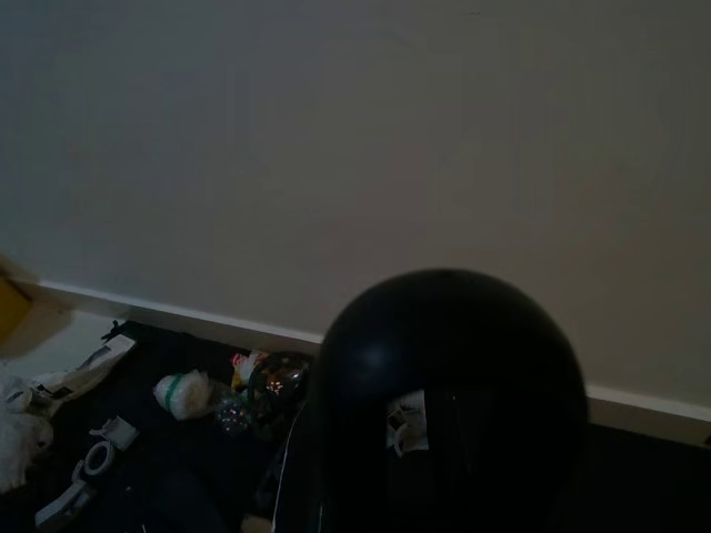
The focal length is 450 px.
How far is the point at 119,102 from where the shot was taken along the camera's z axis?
0.440m

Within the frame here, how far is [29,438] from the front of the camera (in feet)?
2.125

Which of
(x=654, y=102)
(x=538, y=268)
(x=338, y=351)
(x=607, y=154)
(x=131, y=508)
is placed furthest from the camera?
(x=131, y=508)

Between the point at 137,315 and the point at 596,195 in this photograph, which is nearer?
the point at 596,195

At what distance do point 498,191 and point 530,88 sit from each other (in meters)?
0.090

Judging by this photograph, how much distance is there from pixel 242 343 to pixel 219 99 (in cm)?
42.4

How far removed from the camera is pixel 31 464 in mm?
636

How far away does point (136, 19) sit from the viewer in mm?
365

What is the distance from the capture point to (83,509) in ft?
1.976

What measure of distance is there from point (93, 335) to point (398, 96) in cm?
75.5

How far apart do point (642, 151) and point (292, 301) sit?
0.424m

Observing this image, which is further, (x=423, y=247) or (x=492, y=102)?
(x=423, y=247)

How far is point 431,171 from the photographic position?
38.0 cm

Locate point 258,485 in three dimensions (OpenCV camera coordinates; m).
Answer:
(-0.117, 0.278, 0.562)

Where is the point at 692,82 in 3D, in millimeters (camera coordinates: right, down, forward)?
(209, -112, 272)

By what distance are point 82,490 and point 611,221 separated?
71.1 centimetres

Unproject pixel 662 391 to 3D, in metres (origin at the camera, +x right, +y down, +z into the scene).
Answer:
(0.336, 0.137, 0.479)

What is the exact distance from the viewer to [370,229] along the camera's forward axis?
1.483 feet

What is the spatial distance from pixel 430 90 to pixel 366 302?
0.303 meters

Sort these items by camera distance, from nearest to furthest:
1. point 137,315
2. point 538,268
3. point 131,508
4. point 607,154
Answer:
1. point 607,154
2. point 538,268
3. point 131,508
4. point 137,315

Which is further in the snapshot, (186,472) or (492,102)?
(186,472)

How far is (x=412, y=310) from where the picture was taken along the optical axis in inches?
2.24

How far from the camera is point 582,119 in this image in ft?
1.014
